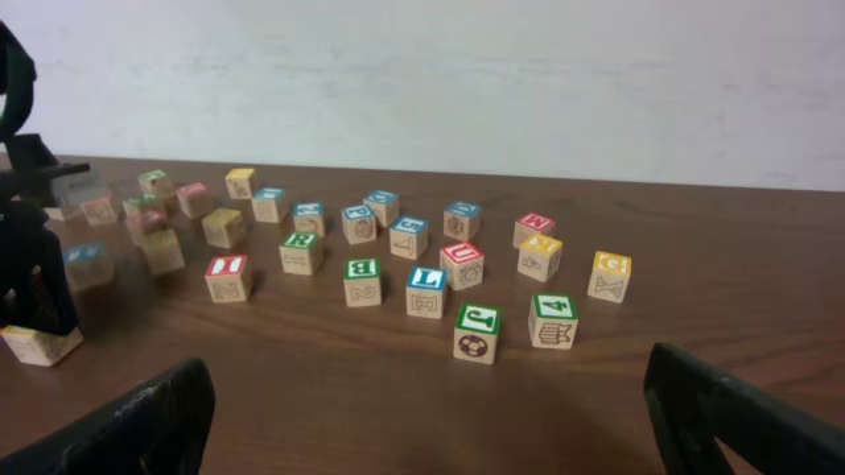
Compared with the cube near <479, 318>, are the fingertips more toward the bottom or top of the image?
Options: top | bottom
bottom

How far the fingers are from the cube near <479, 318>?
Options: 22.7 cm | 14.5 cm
22.7 cm

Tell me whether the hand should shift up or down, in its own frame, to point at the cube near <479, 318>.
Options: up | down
down

